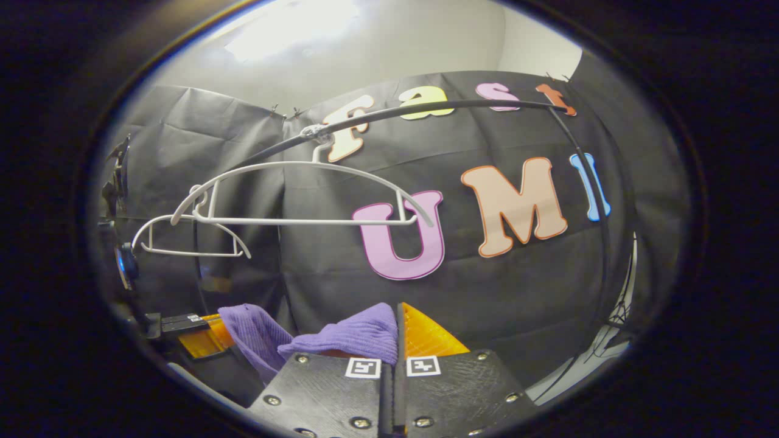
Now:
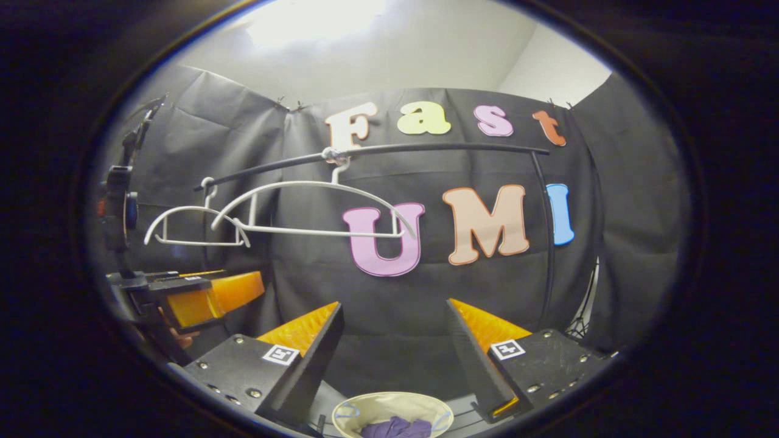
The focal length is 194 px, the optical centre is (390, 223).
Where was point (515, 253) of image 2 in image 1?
[554, 235]
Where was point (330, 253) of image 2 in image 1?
[342, 259]
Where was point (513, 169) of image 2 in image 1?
[533, 141]
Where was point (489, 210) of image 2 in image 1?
[517, 188]
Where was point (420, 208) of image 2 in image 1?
[437, 195]
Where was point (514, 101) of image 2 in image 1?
[513, 77]
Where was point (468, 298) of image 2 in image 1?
[506, 296]
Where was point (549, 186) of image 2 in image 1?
[573, 157]
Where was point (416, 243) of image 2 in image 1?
[438, 236]
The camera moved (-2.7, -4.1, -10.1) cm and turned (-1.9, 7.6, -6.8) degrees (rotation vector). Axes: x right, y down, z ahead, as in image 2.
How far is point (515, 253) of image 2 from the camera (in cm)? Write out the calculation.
Same point in image 1: (554, 235)
Lens distortion: too large to triangulate
Depth by eye ≈ 62.4 cm
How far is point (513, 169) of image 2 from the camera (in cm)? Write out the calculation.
Same point in image 1: (533, 141)
Lens distortion: too large to triangulate
Depth by eye ≈ 67.3 cm
